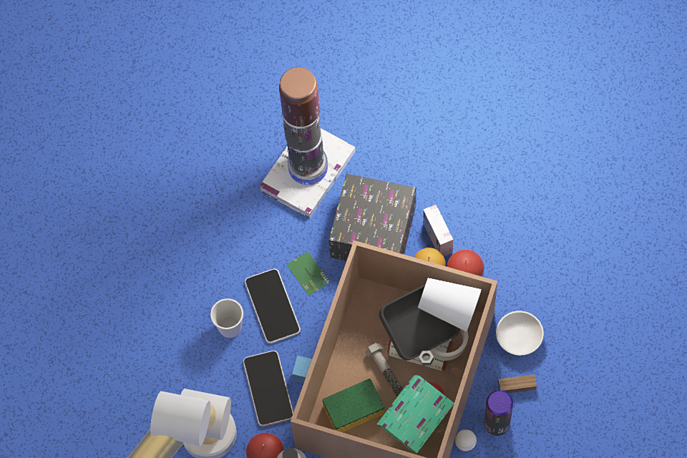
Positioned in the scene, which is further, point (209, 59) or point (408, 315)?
point (209, 59)

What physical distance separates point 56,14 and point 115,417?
3.158 feet

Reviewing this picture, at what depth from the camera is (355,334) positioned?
4.023 metres

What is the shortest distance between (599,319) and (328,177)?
2.112ft

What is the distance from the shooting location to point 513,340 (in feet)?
13.140

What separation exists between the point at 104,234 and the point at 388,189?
24.17 inches

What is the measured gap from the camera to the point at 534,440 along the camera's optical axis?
12.863 ft

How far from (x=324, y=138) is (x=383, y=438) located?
0.678 metres

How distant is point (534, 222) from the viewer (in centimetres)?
411.5

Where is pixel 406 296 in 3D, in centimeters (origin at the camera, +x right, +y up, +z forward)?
(12.7, -13.6, 391.5)

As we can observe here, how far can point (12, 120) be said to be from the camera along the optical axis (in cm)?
425.5

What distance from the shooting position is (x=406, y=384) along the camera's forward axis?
389.2 centimetres

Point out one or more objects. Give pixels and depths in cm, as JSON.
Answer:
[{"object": "phone", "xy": [268, 388], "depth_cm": 397.5}]

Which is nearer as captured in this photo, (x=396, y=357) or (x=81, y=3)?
(x=396, y=357)

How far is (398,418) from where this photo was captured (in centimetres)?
383.2

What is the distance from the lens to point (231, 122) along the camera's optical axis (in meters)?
4.235

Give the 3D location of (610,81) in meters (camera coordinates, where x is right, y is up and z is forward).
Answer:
(0.579, 0.320, 4.245)

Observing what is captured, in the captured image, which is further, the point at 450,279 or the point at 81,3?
the point at 81,3
